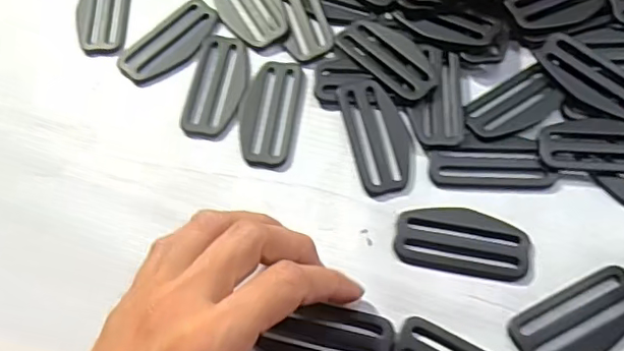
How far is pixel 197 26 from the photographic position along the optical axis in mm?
321

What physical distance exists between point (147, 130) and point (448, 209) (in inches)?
6.06

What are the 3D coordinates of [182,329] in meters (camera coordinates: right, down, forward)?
(-0.044, 0.052, 0.199)

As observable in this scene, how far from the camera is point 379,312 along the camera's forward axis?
9.85 inches

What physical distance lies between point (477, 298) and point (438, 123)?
85mm

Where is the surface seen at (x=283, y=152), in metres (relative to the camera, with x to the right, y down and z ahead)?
(-0.014, -0.012, 0.286)

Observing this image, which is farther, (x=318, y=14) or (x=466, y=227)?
(x=318, y=14)

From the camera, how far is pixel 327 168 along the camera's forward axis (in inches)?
11.05

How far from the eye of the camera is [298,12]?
0.32 metres

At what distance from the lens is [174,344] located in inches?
7.73

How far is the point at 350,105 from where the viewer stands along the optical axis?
288 millimetres

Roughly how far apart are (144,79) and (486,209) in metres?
0.19

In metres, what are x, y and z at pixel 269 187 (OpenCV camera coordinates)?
(-0.020, 0.006, 0.279)

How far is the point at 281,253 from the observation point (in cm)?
22.9

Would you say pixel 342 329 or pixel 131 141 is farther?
pixel 131 141

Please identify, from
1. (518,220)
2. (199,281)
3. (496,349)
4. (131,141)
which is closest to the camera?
(199,281)

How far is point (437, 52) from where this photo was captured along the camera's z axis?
0.981 ft

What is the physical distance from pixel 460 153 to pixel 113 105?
0.585 feet

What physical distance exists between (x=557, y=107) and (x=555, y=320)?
0.11m

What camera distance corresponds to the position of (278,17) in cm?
31.9

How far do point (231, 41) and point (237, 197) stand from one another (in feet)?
0.30

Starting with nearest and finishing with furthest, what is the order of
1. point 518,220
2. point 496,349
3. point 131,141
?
point 496,349 → point 518,220 → point 131,141
